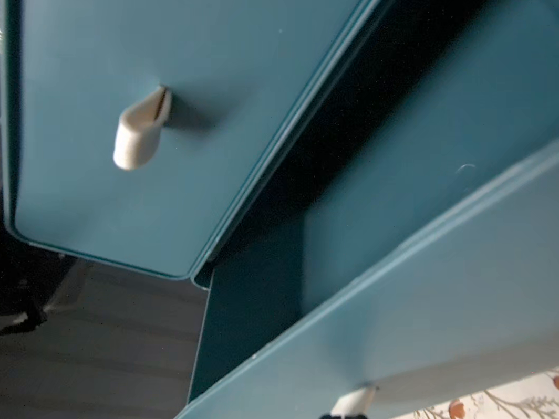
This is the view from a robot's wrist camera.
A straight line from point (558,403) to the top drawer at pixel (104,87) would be 21.1 centimetres long.
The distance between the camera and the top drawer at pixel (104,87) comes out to 11.8 centimetres.
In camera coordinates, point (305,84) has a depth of 11.0 centimetres.
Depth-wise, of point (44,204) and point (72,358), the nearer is point (44,204).
